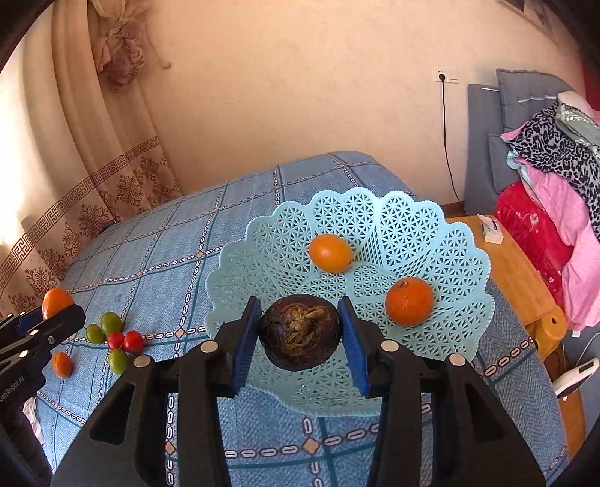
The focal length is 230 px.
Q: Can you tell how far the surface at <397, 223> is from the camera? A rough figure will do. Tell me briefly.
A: Depth: 219 millimetres.
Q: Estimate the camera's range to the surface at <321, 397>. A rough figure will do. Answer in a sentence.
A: I'd estimate 104 millimetres.
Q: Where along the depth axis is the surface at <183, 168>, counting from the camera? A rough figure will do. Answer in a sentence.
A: It's roughly 1069 millimetres from the lens.
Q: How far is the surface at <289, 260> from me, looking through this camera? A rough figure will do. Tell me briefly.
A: 233 millimetres, roughly.
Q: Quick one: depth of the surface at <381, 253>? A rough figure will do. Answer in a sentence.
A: It's about 223 millimetres away.
